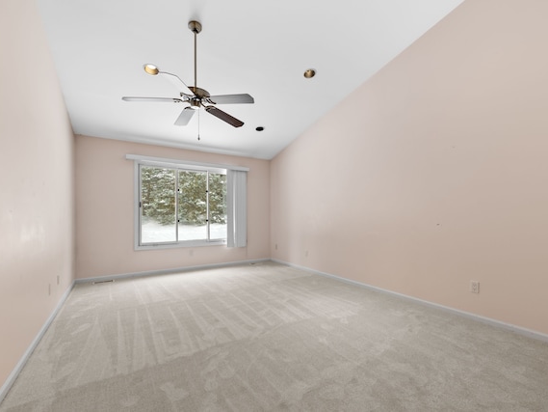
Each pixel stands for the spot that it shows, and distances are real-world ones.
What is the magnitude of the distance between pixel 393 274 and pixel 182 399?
9.43 ft

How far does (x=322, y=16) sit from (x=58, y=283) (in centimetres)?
430

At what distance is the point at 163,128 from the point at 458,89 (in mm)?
4390

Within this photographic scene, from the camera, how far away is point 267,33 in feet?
9.36

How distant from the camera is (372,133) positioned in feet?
12.3

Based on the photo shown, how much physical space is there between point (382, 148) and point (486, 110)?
126cm

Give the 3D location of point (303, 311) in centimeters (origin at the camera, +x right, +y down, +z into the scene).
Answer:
(36, 122, 296)

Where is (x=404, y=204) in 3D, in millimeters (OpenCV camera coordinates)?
(1738, -26, 3309)

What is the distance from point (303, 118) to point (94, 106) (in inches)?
128

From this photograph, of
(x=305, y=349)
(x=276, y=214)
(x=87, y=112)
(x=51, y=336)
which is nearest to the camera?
(x=305, y=349)

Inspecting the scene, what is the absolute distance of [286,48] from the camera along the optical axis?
3.08 metres

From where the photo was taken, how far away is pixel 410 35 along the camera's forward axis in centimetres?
307

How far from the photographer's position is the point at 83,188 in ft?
15.0

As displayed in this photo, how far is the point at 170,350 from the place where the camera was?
216 cm

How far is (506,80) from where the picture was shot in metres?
2.38

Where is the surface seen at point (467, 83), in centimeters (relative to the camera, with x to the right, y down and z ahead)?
(211, -133, 267)

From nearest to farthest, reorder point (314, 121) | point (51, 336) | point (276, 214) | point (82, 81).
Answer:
point (51, 336) → point (82, 81) → point (314, 121) → point (276, 214)

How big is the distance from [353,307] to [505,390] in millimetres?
1604

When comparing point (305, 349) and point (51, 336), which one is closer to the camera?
point (305, 349)

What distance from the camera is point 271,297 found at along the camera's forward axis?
3486mm

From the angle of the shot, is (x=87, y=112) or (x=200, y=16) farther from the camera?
(x=87, y=112)

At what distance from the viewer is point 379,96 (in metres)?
3.64

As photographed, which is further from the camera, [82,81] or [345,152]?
[345,152]
